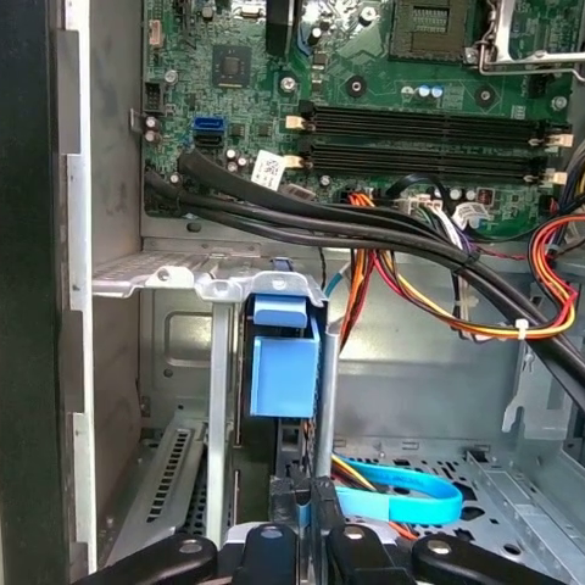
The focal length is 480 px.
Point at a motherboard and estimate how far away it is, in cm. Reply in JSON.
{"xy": [367, 92], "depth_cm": 27.3}
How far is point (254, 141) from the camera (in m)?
0.277
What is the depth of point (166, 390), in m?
0.316
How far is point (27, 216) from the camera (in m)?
0.129
